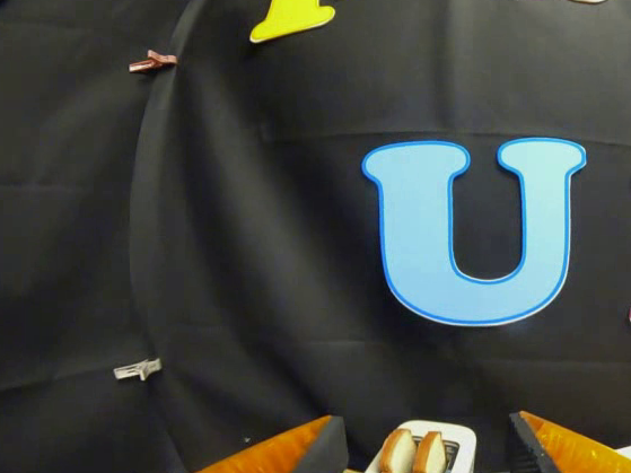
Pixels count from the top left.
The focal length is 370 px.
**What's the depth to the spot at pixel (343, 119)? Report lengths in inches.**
about 22.0 inches

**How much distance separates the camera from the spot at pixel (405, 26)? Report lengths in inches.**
about 20.1 inches

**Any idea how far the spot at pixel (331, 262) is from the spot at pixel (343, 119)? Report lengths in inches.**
about 10.3 inches

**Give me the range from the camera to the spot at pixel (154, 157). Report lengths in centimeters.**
about 70.9 centimeters

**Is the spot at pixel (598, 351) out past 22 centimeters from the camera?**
yes

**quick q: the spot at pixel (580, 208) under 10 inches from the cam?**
no

